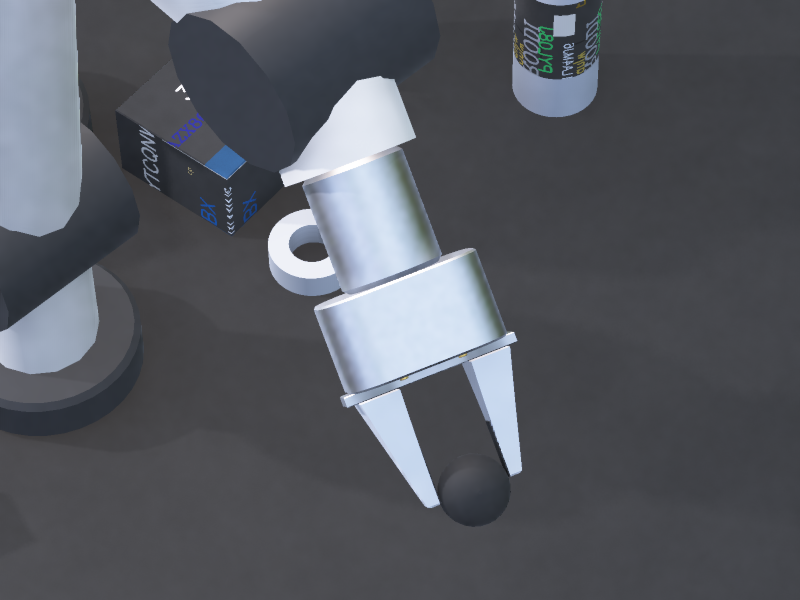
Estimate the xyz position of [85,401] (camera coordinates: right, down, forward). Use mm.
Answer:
(-202, 65, 2079)

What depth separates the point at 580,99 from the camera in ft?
7.390

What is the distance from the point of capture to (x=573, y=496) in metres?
2.066

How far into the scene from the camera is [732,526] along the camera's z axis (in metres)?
2.051

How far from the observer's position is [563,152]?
224.0cm

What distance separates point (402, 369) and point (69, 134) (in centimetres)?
31.0

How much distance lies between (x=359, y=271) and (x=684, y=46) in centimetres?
63.8

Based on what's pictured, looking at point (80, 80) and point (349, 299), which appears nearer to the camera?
point (349, 299)

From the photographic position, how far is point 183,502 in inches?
81.37

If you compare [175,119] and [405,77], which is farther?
[175,119]

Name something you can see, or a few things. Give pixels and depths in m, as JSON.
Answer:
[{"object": "ball", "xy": [474, 490], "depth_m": 1.736}]

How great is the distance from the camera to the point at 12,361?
208.2 cm

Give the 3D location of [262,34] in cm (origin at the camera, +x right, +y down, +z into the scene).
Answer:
(-7.1, -13.8, 168.0)

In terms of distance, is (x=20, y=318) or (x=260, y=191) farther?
(x=260, y=191)

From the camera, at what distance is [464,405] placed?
83.09 inches

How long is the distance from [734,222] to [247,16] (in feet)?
1.992

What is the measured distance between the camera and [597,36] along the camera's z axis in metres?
2.218

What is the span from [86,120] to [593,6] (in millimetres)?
356
